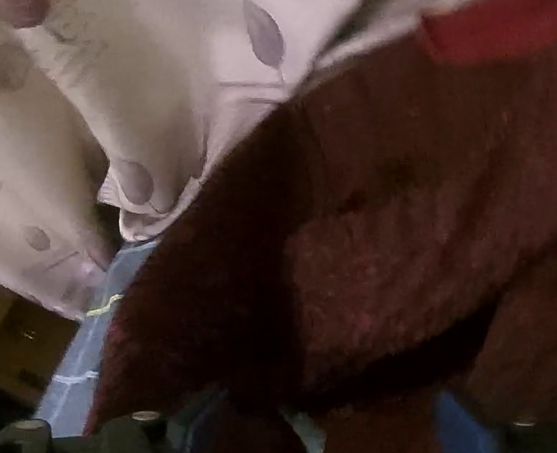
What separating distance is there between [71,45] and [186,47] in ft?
0.49

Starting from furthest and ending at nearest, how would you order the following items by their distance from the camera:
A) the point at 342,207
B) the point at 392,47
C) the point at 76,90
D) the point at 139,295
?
the point at 76,90 → the point at 392,47 → the point at 342,207 → the point at 139,295

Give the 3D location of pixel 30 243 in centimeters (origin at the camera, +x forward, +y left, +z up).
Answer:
(116.7, 58.7, -3.1)

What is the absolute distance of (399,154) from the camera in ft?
1.17

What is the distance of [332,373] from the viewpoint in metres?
0.24

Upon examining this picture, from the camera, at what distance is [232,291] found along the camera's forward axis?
284 mm

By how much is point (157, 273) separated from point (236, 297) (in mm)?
47

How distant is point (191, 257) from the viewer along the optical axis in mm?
281

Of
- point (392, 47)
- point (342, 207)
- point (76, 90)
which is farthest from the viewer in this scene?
point (76, 90)

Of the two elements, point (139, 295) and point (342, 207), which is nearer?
point (139, 295)

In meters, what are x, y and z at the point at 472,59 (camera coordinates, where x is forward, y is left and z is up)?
(0.374, -0.144, 0.130)

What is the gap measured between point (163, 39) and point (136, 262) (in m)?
0.30

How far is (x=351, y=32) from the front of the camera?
53.3cm

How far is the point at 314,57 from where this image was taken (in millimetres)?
556

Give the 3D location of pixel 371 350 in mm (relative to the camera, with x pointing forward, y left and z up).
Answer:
(234, -42, -56)

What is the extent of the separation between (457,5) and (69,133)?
0.61 m

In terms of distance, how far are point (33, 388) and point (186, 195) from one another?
0.82 m

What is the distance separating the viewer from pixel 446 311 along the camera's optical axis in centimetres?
21.8

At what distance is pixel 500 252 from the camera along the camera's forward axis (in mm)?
213

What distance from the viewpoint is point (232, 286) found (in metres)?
0.29

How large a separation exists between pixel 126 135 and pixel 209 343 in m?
0.42

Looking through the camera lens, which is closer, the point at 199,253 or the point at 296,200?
the point at 199,253
